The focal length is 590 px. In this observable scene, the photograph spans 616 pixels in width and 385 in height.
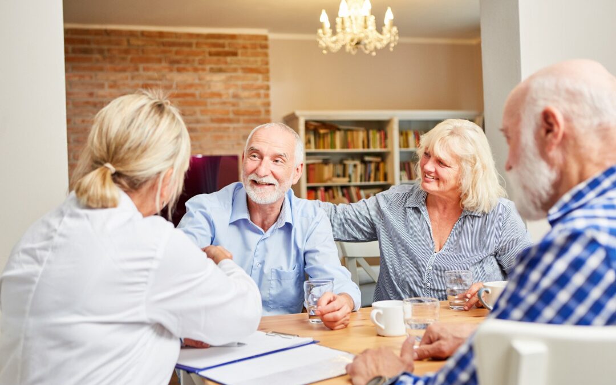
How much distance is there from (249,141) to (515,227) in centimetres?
108

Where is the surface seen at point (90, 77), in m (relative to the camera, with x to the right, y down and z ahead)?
(-2.18, -1.15, 5.91)

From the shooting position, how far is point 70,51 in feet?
19.4

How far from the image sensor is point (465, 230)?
2.31m

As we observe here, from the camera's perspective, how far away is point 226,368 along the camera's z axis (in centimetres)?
130

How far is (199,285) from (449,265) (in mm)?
1303

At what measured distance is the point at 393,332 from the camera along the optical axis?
1.56 meters

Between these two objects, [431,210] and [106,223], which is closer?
[106,223]

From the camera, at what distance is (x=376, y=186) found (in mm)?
6820

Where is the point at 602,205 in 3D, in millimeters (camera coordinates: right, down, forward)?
(424, 18, 852)

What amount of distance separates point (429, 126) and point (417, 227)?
4.84 meters

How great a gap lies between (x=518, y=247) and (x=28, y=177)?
1.87m

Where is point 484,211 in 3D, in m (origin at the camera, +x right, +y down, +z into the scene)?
(0.69, 0.07, 2.29)

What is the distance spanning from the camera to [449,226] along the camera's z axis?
237 centimetres

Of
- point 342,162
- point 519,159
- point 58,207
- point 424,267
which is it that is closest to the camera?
point 519,159

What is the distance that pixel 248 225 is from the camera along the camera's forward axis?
2211mm

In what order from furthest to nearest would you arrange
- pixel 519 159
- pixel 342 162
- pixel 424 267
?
pixel 342 162, pixel 424 267, pixel 519 159

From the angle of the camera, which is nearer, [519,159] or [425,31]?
[519,159]

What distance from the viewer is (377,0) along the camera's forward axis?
5.62 meters

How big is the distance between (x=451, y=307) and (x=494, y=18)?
177cm

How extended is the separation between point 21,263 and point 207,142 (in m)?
5.04

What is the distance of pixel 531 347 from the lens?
2.28 ft

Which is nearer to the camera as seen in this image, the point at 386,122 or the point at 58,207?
the point at 58,207
